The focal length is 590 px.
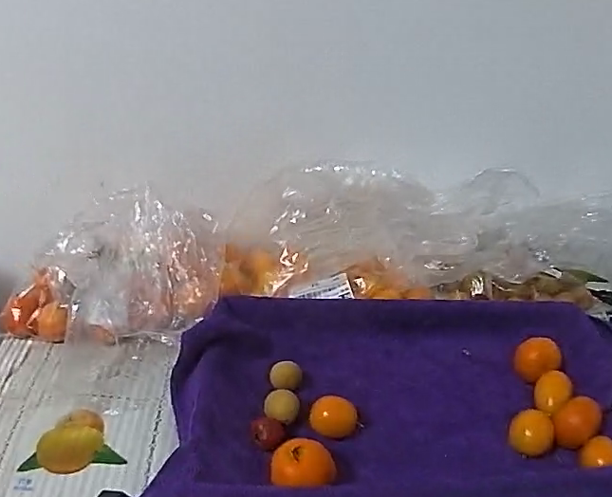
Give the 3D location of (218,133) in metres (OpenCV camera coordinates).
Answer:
(-0.088, -0.116, 0.575)

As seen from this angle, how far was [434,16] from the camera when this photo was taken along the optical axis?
0.52 meters

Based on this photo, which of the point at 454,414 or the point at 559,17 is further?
the point at 559,17

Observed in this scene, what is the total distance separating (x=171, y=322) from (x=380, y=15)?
0.34 metres

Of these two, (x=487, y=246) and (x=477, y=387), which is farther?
(x=487, y=246)

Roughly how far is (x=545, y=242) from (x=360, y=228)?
0.565ft

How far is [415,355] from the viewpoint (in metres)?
0.49

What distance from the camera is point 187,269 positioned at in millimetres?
519

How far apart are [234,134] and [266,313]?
19.0cm

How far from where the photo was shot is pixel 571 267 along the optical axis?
0.55m

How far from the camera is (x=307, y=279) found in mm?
527

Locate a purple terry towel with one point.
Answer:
(423, 427)

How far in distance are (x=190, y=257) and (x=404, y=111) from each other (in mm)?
250

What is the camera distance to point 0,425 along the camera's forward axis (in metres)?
0.41

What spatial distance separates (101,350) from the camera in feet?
1.63

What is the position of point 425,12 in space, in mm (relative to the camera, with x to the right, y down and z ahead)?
(107, -228, 518)

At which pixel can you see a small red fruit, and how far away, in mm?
[267, 432], 386 mm

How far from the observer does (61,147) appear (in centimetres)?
57.8

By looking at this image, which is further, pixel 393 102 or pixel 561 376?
pixel 393 102
